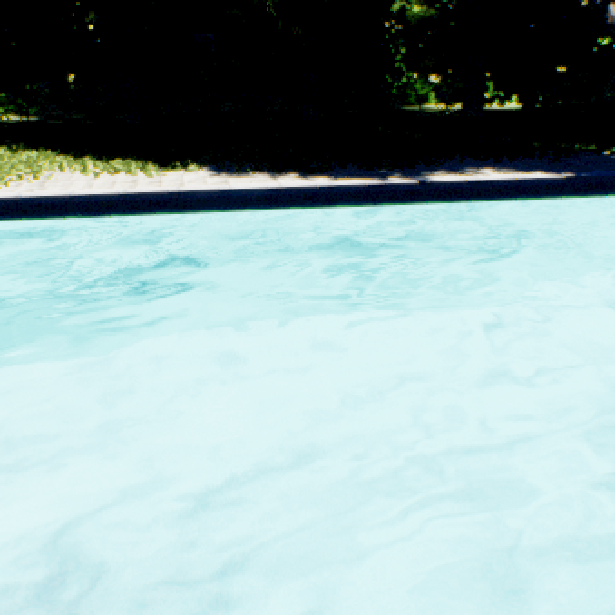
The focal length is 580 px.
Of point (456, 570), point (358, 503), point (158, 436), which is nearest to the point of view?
point (456, 570)

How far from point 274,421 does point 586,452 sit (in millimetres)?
3668

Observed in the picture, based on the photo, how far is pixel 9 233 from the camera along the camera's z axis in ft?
28.3

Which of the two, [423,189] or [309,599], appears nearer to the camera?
[309,599]

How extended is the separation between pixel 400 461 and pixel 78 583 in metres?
3.72

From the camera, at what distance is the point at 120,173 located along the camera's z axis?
10.3 meters

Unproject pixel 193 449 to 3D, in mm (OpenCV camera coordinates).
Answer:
(-1461, 1758, 7260)

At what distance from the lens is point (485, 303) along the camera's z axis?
10999mm

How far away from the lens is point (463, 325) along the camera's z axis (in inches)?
403

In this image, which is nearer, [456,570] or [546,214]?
[456,570]

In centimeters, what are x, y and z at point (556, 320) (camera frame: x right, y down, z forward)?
(407, 17, 1039)

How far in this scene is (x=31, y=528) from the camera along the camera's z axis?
6037mm

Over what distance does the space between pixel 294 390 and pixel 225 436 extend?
136cm

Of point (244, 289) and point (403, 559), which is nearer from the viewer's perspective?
point (403, 559)

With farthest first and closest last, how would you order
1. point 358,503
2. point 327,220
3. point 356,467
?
point 327,220 → point 356,467 → point 358,503

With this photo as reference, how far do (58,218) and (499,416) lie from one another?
699 cm

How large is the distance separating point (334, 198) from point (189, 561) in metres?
6.03

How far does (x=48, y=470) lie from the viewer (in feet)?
22.5

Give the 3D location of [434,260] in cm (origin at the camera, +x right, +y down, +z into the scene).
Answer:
(217, -86, 1056)

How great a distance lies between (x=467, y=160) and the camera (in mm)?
11865

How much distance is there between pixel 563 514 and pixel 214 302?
587 cm

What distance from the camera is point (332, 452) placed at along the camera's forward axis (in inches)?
285

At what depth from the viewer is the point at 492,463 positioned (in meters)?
7.12
